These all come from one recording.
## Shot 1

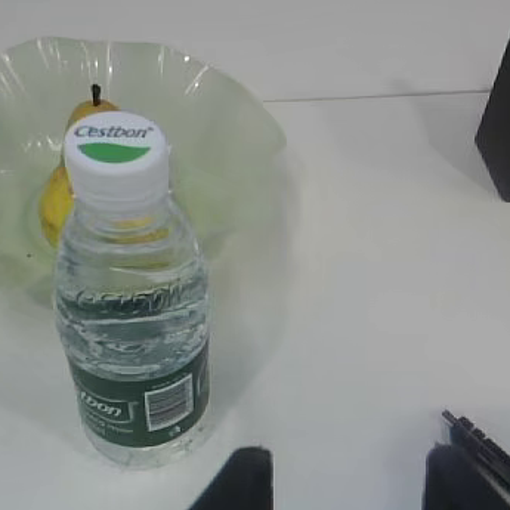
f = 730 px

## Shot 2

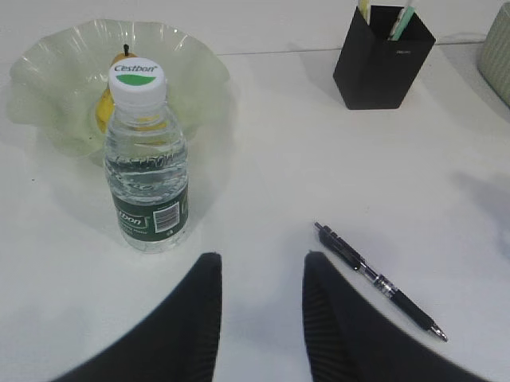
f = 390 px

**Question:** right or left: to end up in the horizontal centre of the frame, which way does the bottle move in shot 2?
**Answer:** Right.

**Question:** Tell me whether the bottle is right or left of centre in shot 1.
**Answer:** Left.

